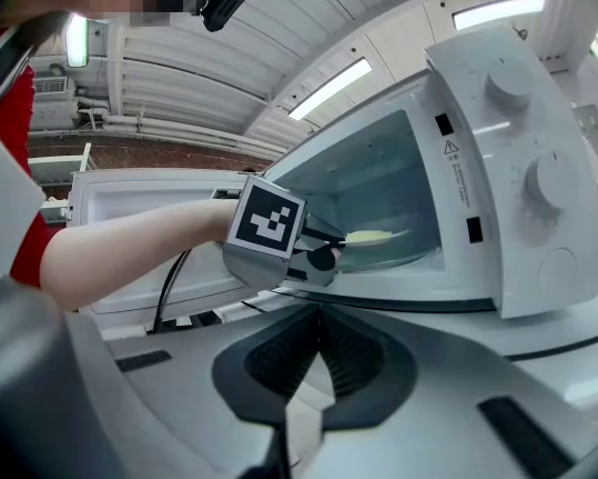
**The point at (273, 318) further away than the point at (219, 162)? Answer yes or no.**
no

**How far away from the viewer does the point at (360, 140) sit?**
7.0 inches

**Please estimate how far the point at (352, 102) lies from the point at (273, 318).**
116.6 inches

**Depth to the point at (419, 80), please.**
3.8 inches

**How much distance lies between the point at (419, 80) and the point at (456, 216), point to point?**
5.5 inches

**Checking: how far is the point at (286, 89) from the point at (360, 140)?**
83.6 inches

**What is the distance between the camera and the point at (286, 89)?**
60.4 inches

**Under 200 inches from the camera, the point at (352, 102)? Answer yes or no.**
yes

